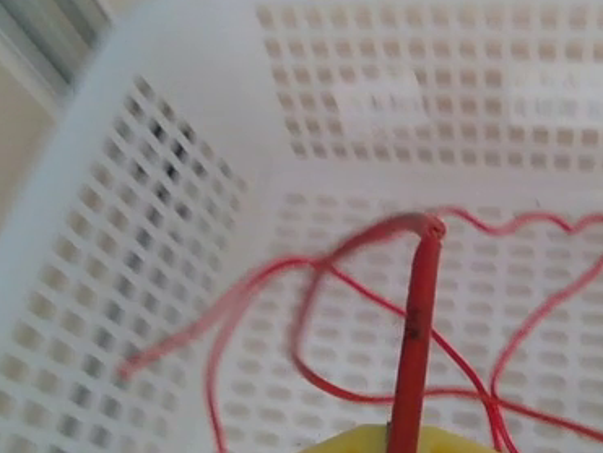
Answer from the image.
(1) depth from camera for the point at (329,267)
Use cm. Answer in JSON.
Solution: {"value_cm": 28.5}
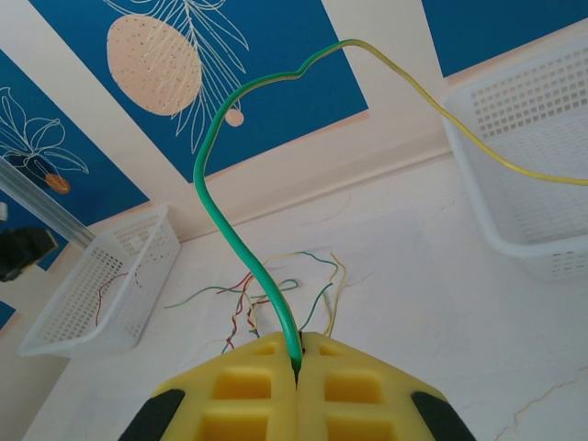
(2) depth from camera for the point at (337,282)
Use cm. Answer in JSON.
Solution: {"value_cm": 55.4}
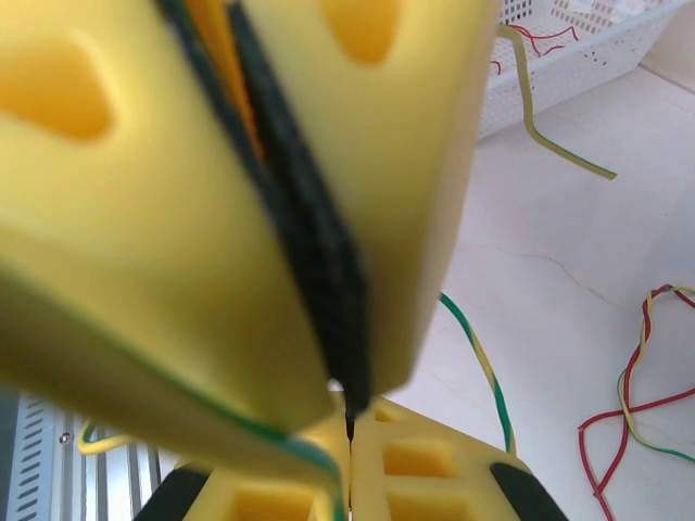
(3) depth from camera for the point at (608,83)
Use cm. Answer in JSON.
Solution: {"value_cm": 55.4}
